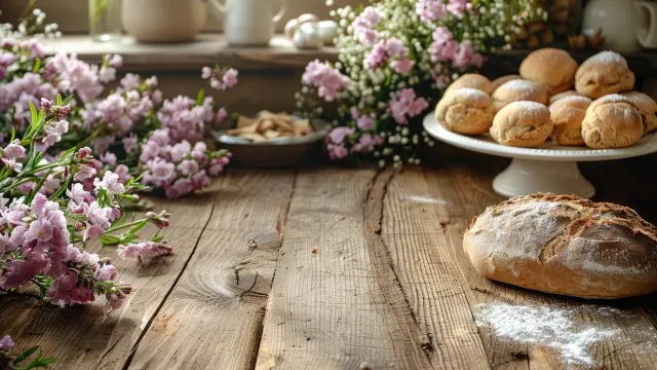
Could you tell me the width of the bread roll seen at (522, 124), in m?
0.07
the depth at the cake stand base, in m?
1.57
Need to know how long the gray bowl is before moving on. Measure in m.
0.14
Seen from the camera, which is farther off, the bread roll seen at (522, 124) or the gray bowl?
gray bowl
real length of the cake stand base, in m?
0.12
